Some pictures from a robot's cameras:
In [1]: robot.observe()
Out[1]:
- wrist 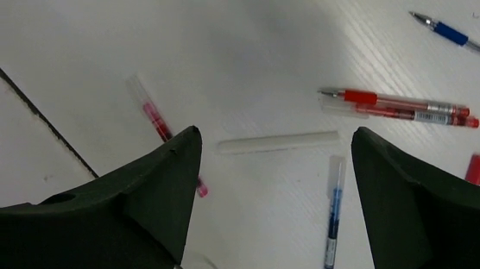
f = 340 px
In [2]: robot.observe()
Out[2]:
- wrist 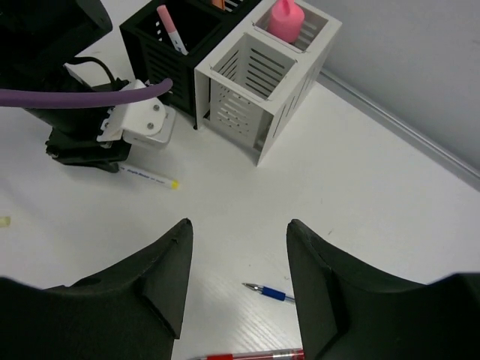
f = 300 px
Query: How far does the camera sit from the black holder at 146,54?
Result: The depth is 37.4 cm.
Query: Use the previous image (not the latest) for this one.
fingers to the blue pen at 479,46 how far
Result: It's 23.9 cm.
